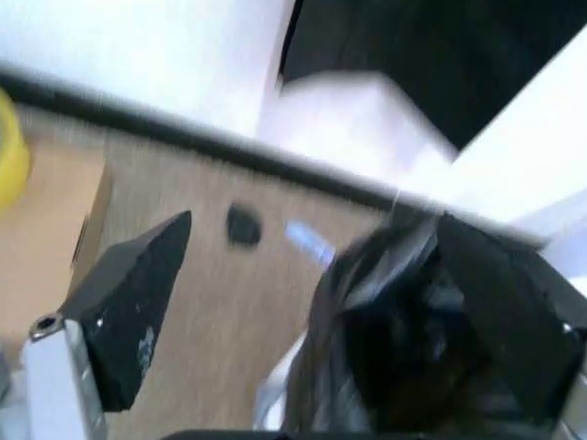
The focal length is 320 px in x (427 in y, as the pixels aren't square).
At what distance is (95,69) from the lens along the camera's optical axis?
0.424 metres

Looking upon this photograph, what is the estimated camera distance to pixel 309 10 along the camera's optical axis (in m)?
0.314

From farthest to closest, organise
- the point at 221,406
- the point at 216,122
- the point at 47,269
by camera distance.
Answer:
the point at 216,122 → the point at 221,406 → the point at 47,269

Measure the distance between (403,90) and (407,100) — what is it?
0.047 ft

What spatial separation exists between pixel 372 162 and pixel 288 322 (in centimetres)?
26.5

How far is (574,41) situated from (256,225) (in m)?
0.477

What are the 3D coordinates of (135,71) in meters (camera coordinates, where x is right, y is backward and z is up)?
(-0.218, -0.429, 0.154)

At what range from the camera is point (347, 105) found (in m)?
0.482

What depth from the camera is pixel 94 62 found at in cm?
41.8

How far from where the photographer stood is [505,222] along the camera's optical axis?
0.727m

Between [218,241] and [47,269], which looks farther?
[218,241]

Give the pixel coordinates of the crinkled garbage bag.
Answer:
(387, 328)

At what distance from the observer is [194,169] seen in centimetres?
51.6

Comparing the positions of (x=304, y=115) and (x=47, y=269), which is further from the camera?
(x=304, y=115)

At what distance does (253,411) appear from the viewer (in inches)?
16.39

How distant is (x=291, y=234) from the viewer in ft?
1.780

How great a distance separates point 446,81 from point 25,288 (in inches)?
19.88

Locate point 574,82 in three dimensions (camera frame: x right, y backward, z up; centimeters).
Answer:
(40.5, -45.9, 14.9)
